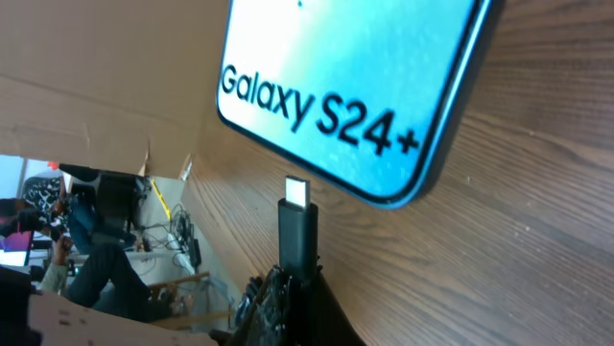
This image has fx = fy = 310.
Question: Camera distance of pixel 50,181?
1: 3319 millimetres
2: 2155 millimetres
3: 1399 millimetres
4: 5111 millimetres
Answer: 1

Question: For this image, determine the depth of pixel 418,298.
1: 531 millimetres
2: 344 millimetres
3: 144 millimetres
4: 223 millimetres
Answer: 2

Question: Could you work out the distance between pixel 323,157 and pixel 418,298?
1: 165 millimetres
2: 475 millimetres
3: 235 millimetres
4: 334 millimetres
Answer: 4

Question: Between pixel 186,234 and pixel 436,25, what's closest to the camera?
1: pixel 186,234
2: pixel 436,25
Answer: 2

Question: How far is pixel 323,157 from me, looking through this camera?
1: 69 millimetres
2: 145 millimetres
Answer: 1

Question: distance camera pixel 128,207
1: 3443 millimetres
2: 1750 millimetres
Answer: 1

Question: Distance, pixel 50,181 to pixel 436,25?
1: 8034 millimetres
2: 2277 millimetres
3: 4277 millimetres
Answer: 3

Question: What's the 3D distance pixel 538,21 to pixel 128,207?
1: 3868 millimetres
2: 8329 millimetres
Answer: 1

